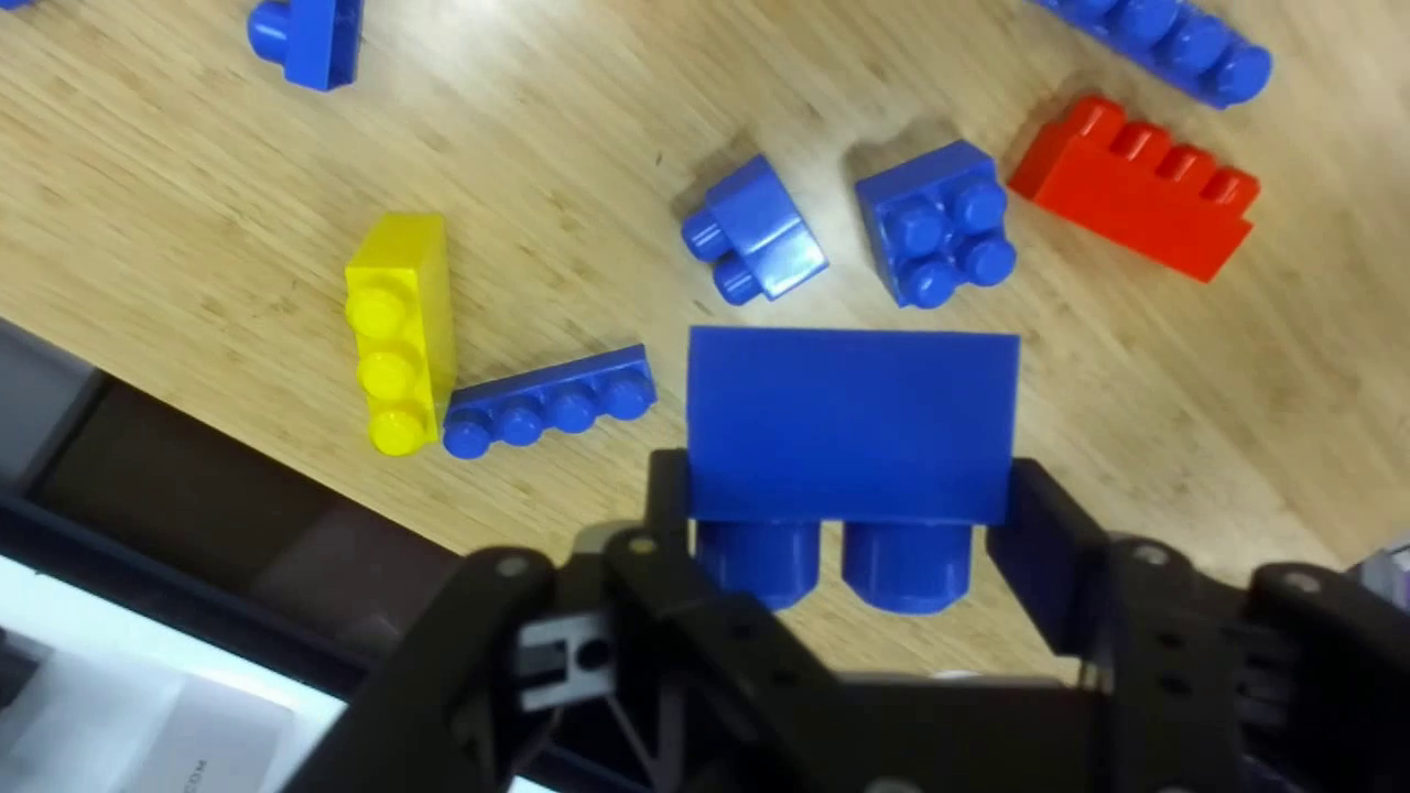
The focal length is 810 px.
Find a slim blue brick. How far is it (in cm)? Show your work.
Location: (551, 395)
Edge pixels: (537, 369), (552, 430)
Apparent size = √((552 − 537)² + (430 − 369)²) = 63 px
Real size ≈ 3.8 cm
Distance from the camera = focal length × real size / apparent size = 810 × 3.8 / 63 = 48.9 cm
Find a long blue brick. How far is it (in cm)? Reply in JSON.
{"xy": [1171, 50], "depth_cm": 38.9}
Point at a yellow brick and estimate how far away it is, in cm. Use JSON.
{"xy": [397, 335], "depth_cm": 37.4}
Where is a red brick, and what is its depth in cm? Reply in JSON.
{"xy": [1140, 198], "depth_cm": 43.6}
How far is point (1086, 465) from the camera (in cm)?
57.6
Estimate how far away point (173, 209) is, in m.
0.417
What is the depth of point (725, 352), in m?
0.148
